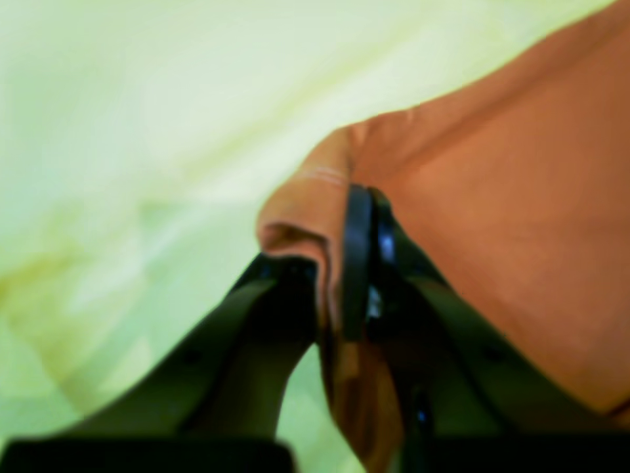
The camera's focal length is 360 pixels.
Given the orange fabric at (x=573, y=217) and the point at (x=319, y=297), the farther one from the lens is the orange fabric at (x=573, y=217).
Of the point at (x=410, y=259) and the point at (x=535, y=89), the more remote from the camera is the point at (x=535, y=89).
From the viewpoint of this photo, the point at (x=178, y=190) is 5.7 inches away.
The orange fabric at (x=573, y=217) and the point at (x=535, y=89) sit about 2.4 inches from each other.
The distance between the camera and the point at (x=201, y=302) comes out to 5.4 inches.
